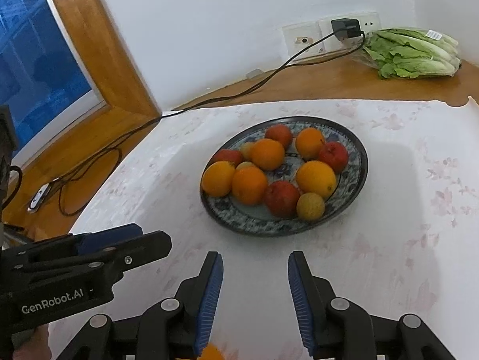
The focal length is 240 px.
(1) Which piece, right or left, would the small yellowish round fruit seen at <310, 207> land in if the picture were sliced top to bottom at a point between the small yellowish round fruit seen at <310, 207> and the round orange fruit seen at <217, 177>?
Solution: Right.
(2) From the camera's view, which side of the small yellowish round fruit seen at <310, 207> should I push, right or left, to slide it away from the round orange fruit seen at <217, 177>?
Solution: Left.
